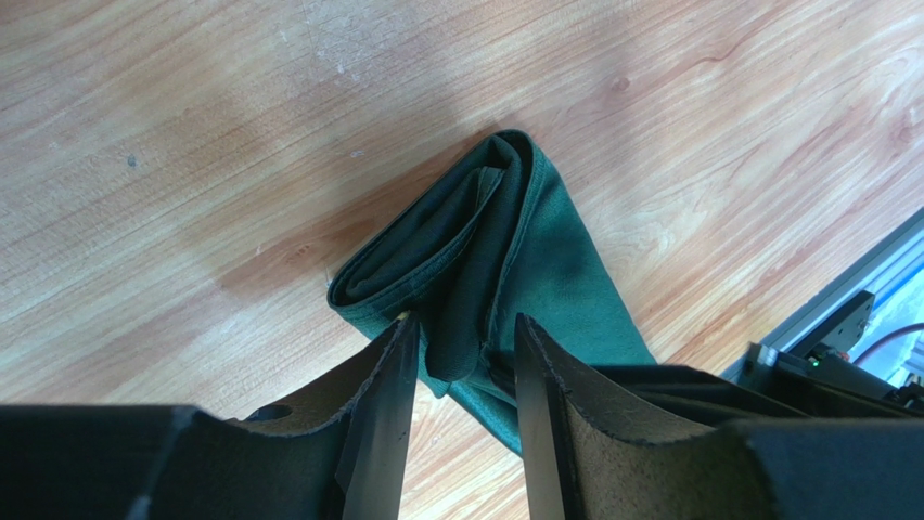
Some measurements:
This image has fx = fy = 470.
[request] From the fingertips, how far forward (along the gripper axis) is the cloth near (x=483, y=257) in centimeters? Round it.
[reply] 2 centimetres
